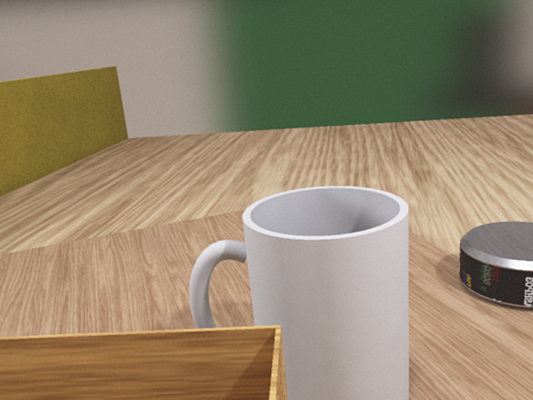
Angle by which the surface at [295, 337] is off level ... 90 deg
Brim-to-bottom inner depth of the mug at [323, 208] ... 101 millimeters
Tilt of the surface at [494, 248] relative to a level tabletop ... 0 deg
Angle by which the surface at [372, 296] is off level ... 90 deg
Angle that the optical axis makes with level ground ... 17 deg
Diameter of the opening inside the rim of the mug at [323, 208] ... 73 millimeters
